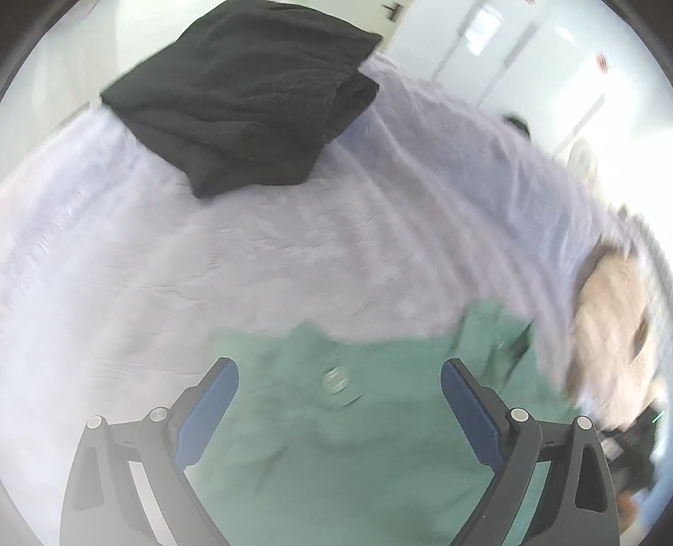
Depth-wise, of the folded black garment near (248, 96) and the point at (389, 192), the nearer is the folded black garment near (248, 96).
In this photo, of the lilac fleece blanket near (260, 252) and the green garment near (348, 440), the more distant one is the lilac fleece blanket.
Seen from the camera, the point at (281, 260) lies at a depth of 22 cm.
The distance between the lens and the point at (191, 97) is 21 cm.
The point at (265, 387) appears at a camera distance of 15 cm.
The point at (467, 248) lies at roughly 30 cm from the camera.
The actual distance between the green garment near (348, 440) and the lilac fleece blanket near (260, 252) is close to 16 cm.
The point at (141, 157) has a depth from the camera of 22 cm.
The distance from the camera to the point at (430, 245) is 28 cm.
